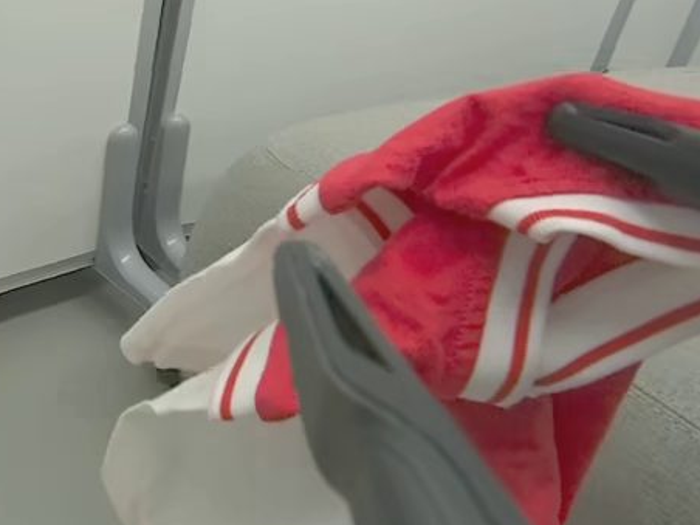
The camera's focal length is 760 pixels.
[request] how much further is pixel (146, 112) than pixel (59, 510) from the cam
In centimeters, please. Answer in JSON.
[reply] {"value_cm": 16.8}
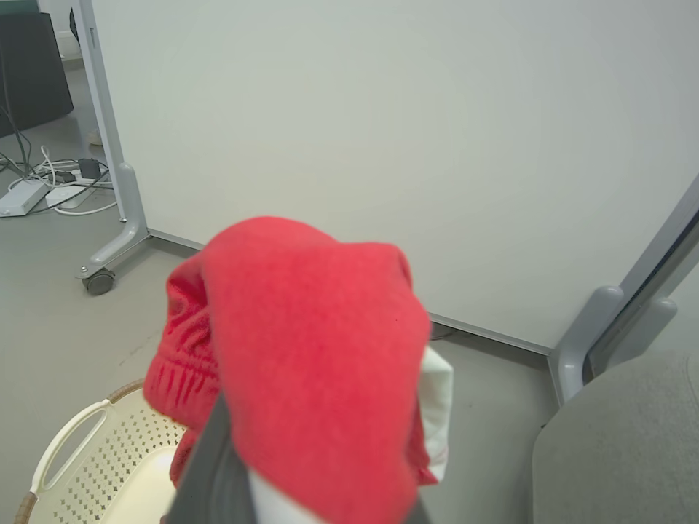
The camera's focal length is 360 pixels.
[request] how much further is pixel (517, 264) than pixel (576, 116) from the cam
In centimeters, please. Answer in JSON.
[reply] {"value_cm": 13.8}
